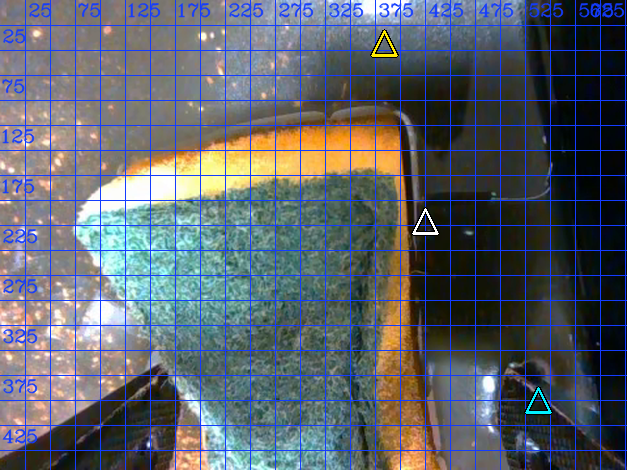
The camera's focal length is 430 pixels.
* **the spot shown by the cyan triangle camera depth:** 0.074 m.
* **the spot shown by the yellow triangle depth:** 0.076 m.
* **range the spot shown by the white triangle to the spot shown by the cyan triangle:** 0.039 m.
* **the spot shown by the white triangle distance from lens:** 0.086 m.
